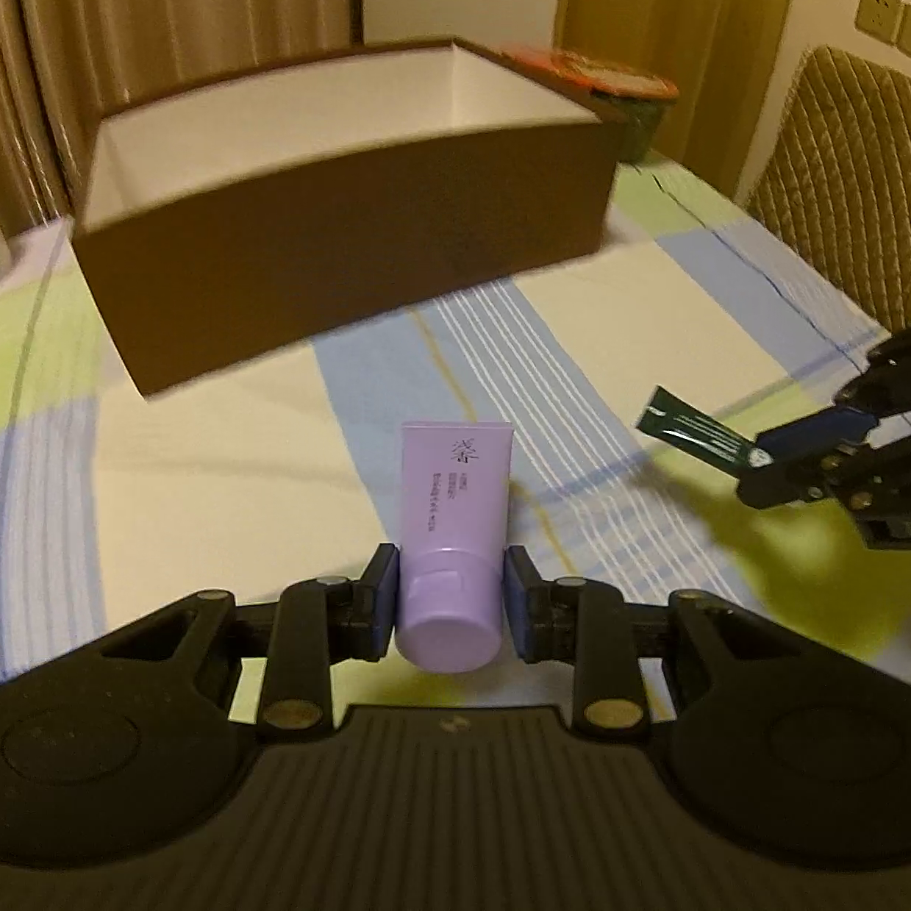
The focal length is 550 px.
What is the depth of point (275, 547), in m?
0.241
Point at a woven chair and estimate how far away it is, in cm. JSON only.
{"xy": [885, 190], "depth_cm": 58.1}
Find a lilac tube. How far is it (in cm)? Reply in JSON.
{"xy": [455, 499], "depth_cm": 15.3}
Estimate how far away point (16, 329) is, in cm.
32.4
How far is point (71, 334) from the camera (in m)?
0.323
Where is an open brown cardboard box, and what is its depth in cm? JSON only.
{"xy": [348, 248], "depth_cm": 29.1}
